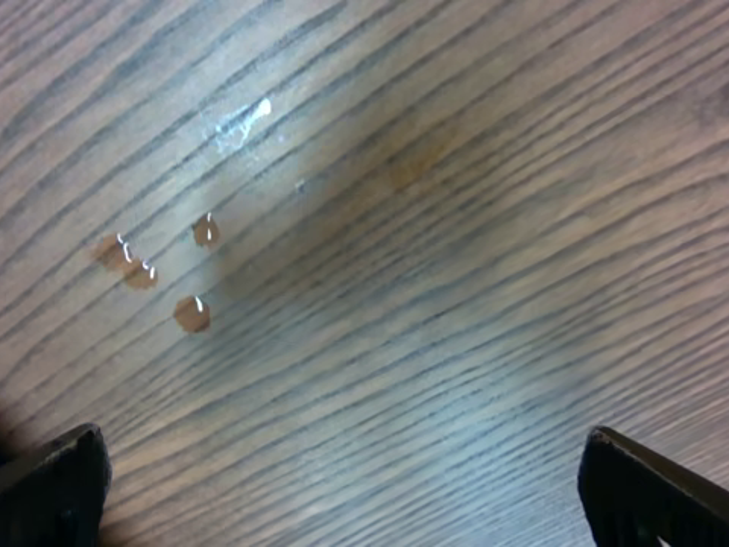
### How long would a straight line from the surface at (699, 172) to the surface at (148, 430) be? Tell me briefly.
Just about 22.2 centimeters.

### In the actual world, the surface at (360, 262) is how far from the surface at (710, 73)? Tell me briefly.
Around 12.9 centimeters.

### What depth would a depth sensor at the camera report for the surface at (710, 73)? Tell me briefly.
Looks like 16.4 centimeters.

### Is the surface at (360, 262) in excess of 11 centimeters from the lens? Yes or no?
Yes.

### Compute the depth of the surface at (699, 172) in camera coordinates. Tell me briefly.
Approximately 17.3 centimeters.

